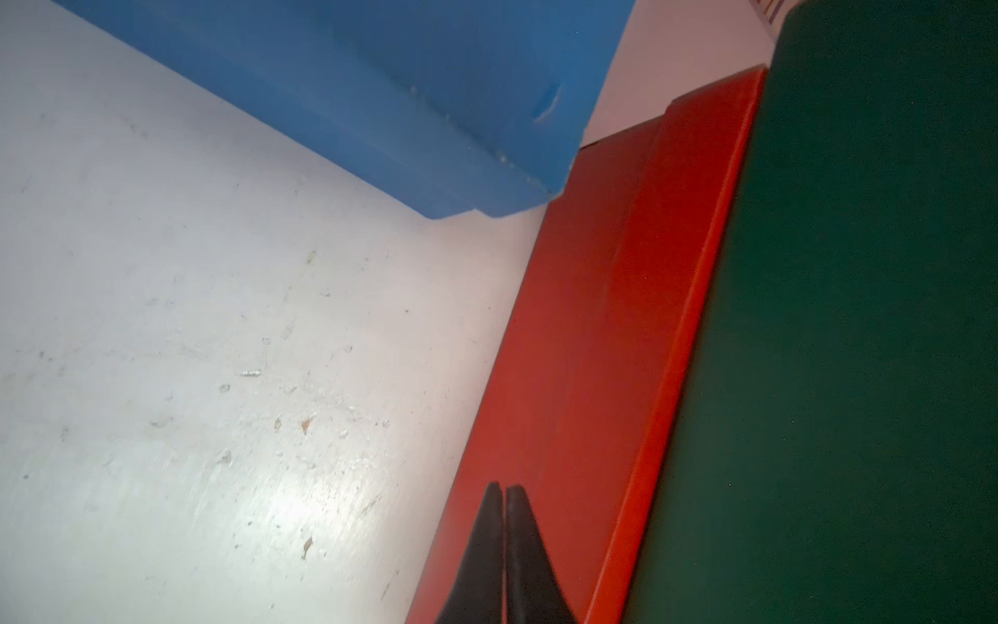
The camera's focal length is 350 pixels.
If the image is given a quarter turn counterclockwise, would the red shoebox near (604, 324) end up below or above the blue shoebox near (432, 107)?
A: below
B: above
B: above
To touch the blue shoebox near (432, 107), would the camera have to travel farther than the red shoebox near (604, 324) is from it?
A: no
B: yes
A: no
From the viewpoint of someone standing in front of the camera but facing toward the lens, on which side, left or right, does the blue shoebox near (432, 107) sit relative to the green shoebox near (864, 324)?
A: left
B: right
B: right
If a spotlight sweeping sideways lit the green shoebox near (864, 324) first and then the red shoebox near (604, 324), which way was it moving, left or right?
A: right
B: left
B: left
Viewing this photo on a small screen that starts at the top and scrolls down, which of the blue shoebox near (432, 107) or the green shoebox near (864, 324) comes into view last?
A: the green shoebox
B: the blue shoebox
A: the green shoebox
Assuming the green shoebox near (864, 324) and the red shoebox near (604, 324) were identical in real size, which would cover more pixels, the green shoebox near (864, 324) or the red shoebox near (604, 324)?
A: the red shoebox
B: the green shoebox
B: the green shoebox
